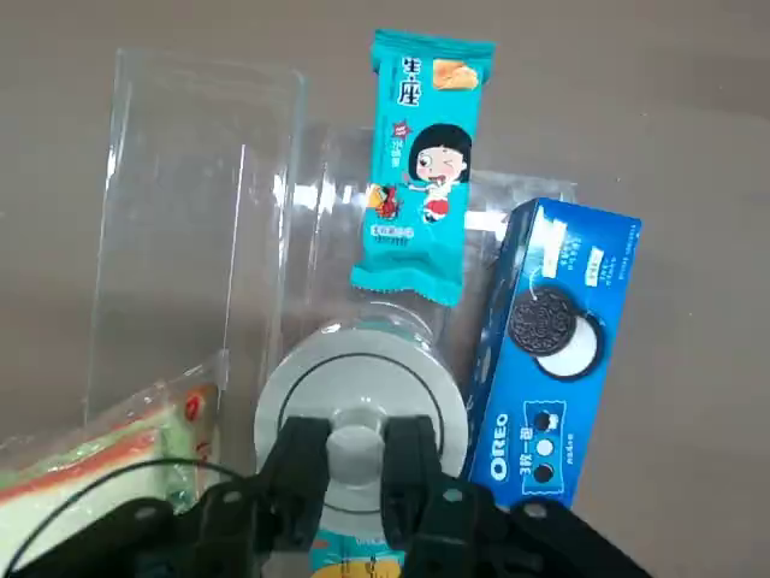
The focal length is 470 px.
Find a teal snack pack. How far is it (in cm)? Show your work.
Position in the image: (431, 81)
Endpoints: (401, 289), (435, 37)
Apparent size = sqrt((435 - 401)^2 + (289 - 37)^2) = 254 px
Actual size: about 11.8 cm
Depth = focal length * actual size / apparent size = 470 * 11.8 / 254 = 21.8 cm
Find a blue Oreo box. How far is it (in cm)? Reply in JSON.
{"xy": [566, 261], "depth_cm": 25.7}
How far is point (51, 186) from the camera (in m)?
0.330
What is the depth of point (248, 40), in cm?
32.7
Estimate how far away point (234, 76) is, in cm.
32.8
